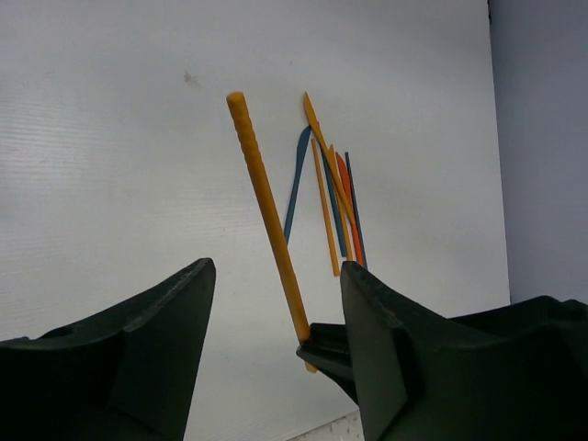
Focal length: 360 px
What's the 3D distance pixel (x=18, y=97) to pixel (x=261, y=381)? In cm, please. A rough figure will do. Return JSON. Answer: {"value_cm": 38}
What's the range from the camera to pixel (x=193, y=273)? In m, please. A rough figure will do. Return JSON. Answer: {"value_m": 0.12}
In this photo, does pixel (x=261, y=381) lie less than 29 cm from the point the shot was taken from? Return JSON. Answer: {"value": false}
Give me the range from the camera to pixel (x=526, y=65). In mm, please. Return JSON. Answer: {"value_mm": 708}
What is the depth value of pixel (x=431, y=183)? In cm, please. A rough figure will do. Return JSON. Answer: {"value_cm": 60}
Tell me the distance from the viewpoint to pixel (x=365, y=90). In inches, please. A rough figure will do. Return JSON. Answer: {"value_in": 21}
